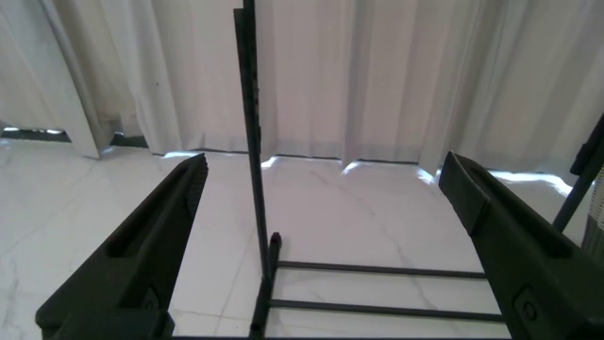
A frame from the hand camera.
I'd like the distance from the camera to the spot at pixel [247, 16].
[1] 42.9 in
[2] 19.8 in
2
From this vantage point, how far off is the spot at pixel [473, 28]?
[1] 44.4 in
[2] 94.3 in
1
distance from the spot at pixel [287, 189] to the spot at pixel [441, 213]?
[1] 104.3 in
[2] 50.8 in
[3] 214.0 in
[4] 24.7 in
4
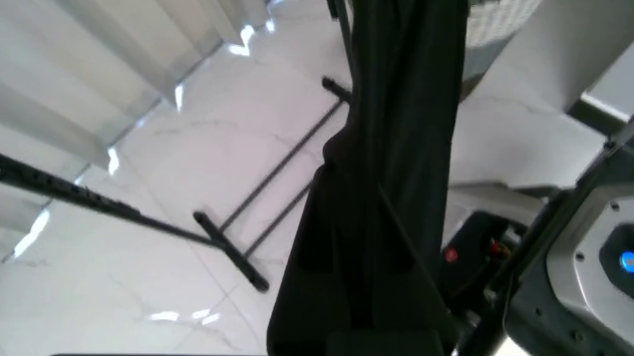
I'd like the distance from the camera to the spot at pixel [582, 73].
[1] 43.3 in
[2] 23.7 in
1
From this vantage point, how far off is the spot at pixel [595, 267]?
[1] 25.0 in
[2] 54.2 in
[3] 117.2 in
[4] 11.6 in
4
distance from the spot at pixel [131, 179] to the spot at pixel [43, 213]?
[1] 28.0 in
[2] 16.6 in
2
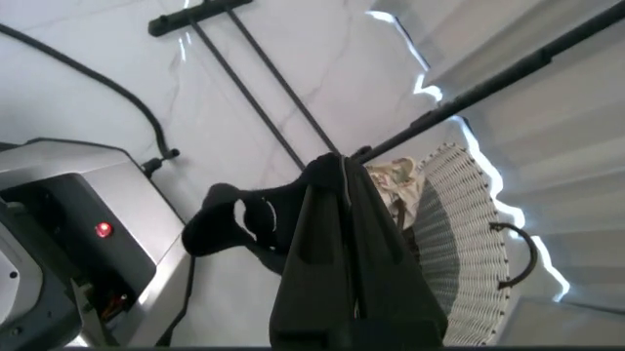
I'd like the distance from the camera to the spot at pixel [571, 249].
[1] 27.7 in
[2] 52.3 in
2
From this vantage point, how far off is the spot at pixel [287, 18]?
[1] 23.4 in
[2] 11.5 in
[3] 47.6 in
3
distance from the spot at pixel [471, 72] to the spot at pixel [485, 136]?
[1] 7.0 in
[2] 11.8 in
2
